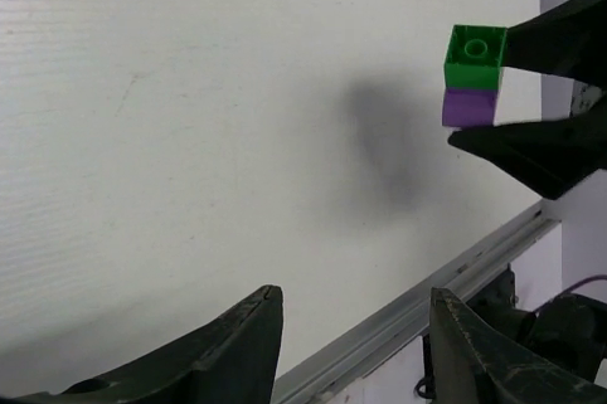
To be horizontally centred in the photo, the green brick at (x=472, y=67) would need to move left.
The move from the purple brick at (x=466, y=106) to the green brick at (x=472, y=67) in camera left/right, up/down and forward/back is 1 mm right, 18 mm up and 16 mm back.
